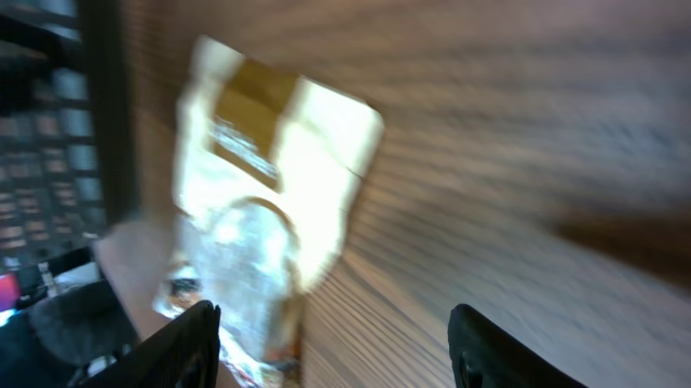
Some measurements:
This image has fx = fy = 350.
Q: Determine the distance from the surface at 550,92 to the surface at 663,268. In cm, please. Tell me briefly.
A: ~5.6 cm
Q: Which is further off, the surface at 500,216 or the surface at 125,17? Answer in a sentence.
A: The surface at 125,17 is the farther one.
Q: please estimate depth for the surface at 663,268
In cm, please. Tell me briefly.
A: About 9.2 cm.
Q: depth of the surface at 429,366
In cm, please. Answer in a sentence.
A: It's roughly 15.5 cm from the lens.
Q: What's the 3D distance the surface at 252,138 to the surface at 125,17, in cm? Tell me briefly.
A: Approximately 27.1 cm.
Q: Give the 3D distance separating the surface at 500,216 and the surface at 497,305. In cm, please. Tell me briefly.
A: Approximately 3.4 cm.
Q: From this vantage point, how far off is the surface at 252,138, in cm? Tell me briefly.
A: About 18.6 cm.
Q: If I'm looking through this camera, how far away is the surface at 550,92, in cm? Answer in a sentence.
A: The camera is 10.3 cm from the surface at 550,92.
